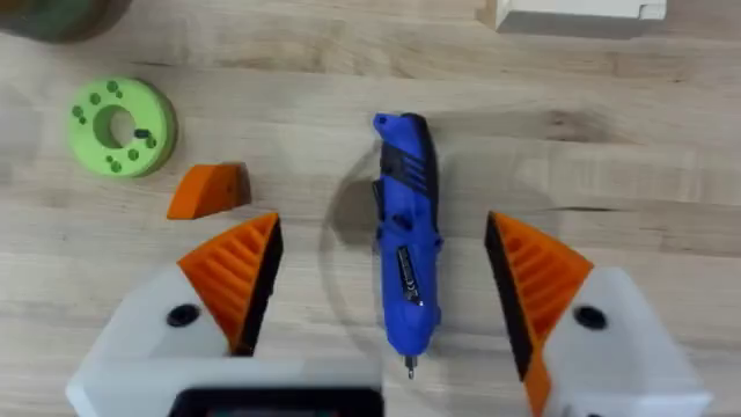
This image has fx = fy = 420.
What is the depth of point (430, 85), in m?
0.369
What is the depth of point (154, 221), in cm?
39.2
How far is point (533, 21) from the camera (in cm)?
33.4
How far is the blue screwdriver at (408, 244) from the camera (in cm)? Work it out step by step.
Actual size: about 21.3 cm
Opposite edges: (402, 115), (415, 366)
Size in pixels = sqrt((415 - 402)^2 + (366 - 115)^2) = 251 px
Depth = focal length * actual size / size in pixels = 420 * 21.3 / 251 = 35.6 cm
